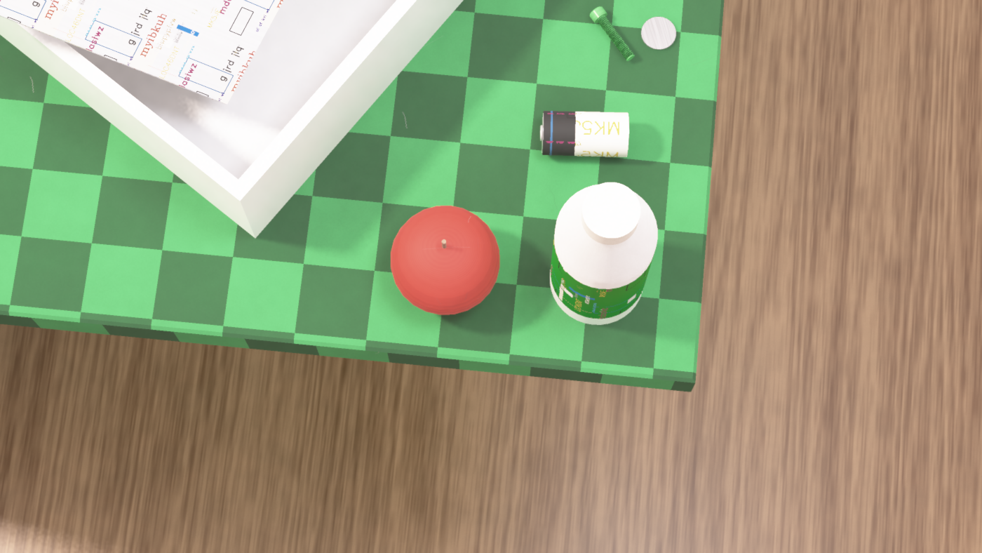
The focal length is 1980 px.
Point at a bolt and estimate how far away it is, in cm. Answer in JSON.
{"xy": [611, 31], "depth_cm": 118.5}
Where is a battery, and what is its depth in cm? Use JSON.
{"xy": [585, 133], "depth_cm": 114.9}
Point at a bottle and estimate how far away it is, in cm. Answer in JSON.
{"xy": [602, 252], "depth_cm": 103.6}
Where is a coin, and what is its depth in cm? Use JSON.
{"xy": [658, 33], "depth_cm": 119.0}
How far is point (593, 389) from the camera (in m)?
1.930
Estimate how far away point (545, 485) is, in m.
1.905
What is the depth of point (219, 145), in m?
1.170
